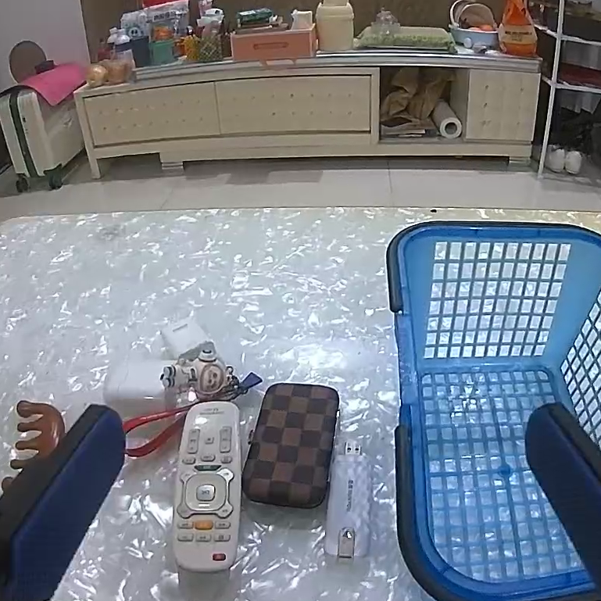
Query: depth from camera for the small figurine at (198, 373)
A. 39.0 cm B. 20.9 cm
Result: A. 39.0 cm
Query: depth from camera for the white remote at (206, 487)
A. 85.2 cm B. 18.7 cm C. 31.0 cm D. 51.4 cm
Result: C. 31.0 cm
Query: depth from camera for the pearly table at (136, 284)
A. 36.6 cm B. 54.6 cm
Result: B. 54.6 cm
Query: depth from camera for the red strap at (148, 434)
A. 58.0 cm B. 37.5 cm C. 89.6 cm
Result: B. 37.5 cm
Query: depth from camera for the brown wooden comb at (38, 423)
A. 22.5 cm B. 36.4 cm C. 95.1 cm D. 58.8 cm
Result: B. 36.4 cm
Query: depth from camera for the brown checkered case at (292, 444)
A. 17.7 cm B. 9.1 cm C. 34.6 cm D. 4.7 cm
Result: C. 34.6 cm
